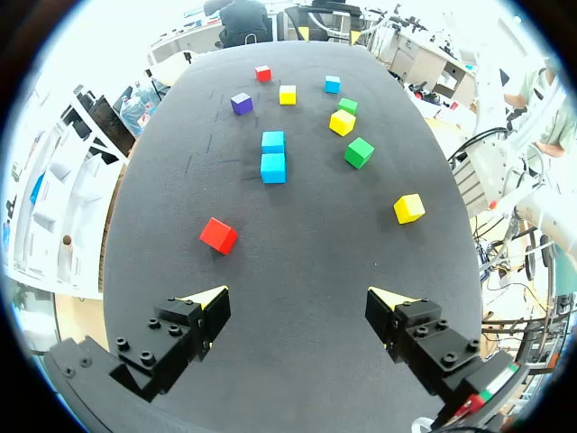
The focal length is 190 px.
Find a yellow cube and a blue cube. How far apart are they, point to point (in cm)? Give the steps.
Yellow cube: at (409, 209), depth ≈ 21.5 cm
Blue cube: at (273, 167), depth ≈ 23.3 cm
Gap in the image plane ≈ 18.4 cm
Depth gap = 23.3 − 21.5 = 1.8 cm
Straight-line distance = √(gap in the image plane² + depth gap²) = √(18.4² + 1.8²) = 18.5 cm
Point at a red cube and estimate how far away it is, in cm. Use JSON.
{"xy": [221, 236], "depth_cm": 20.2}
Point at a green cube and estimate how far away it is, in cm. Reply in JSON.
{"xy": [359, 151], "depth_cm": 24.6}
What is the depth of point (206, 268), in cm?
21.6
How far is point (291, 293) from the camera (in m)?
0.209
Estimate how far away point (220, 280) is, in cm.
21.2
